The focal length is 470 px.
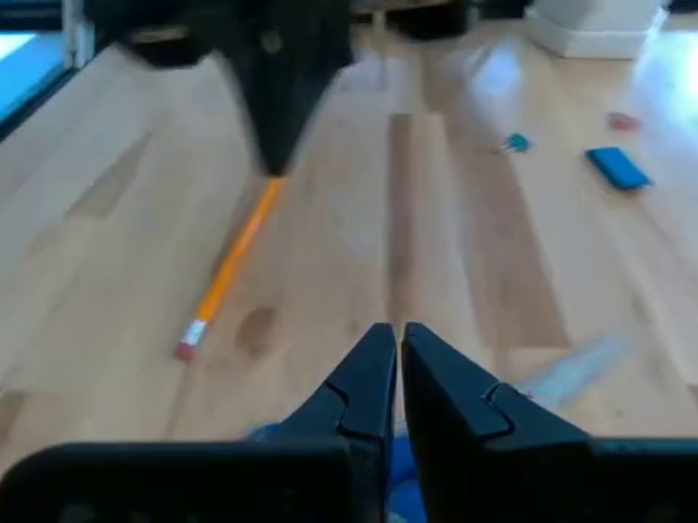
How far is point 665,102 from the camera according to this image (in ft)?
1.25

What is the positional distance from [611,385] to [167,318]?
21.4cm

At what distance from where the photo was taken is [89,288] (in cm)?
26.4

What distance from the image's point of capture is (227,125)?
1.272 ft

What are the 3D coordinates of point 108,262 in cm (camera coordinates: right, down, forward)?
(-14.1, 0.0, 27.9)

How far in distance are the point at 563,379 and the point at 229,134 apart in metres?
0.30

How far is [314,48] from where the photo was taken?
0.22 metres

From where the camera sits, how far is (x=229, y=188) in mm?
326

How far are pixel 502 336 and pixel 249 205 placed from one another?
17.7 cm

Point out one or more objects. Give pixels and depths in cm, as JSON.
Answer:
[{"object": "tiny blue block", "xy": [618, 167], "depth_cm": 30.9}]

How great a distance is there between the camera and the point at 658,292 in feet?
0.79

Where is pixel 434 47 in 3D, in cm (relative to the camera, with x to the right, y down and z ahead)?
(8.7, -22.0, 48.5)

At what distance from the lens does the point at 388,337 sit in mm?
97

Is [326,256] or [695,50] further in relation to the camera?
[695,50]

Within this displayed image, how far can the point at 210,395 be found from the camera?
0.698 ft

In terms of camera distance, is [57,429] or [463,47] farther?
[463,47]

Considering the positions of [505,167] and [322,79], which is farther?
[505,167]

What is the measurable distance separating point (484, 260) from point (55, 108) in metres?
0.40
